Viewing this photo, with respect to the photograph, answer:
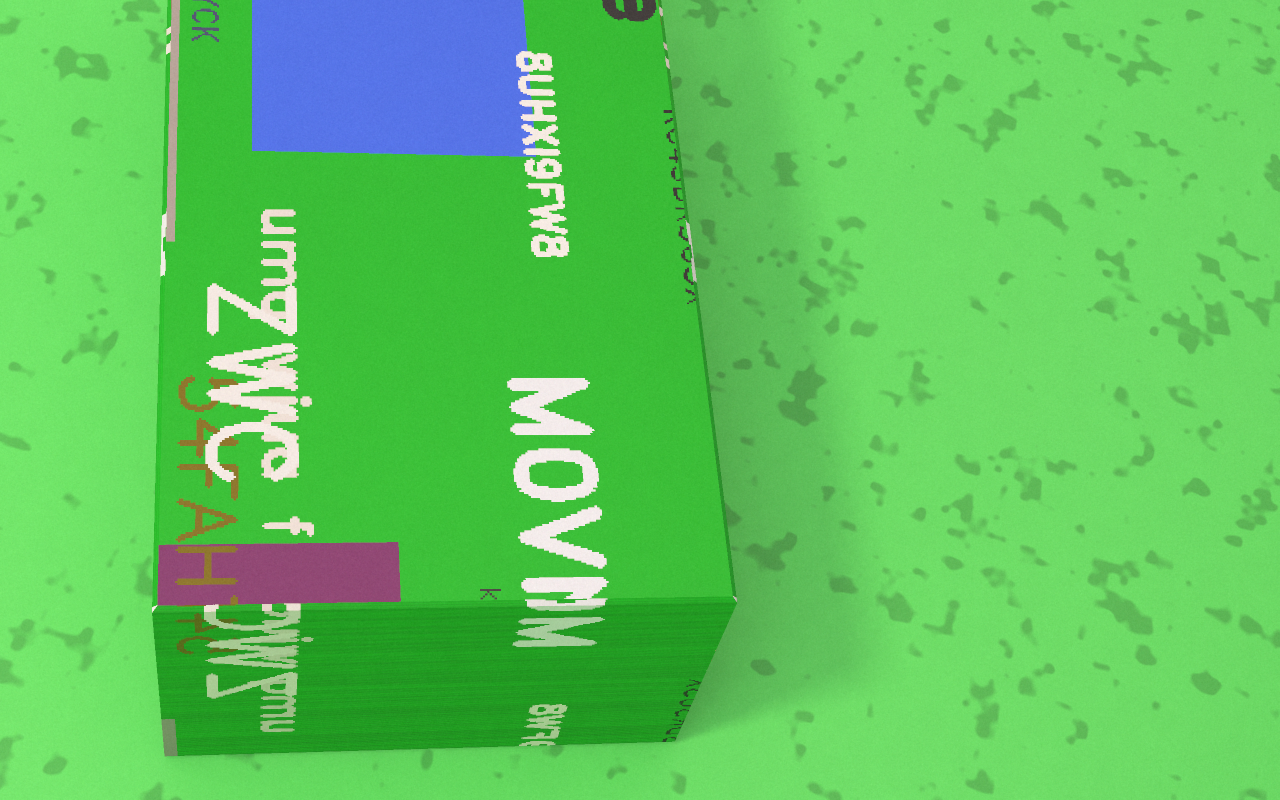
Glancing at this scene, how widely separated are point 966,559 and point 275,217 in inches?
6.04

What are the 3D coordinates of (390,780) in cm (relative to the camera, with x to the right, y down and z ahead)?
(-4.5, 6.8, 38.3)

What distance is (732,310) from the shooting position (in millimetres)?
447

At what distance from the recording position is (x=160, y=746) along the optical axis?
380 mm

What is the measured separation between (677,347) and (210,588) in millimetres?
90

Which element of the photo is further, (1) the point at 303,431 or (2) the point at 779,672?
(2) the point at 779,672

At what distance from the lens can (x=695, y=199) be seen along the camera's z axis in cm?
46.1

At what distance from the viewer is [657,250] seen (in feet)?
1.236

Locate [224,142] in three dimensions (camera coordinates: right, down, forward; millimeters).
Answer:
(-73, -45, 374)

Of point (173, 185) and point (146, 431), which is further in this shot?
point (146, 431)

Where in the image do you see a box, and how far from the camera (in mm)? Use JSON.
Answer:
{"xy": [429, 381], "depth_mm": 356}

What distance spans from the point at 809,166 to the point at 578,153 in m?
0.098

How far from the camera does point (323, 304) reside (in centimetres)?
36.0

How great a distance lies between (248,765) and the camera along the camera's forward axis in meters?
0.380

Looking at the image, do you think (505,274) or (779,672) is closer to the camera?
(505,274)

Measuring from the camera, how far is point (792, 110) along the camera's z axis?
0.478m

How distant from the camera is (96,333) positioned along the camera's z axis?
421 mm

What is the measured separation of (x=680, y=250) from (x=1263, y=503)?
0.481 feet
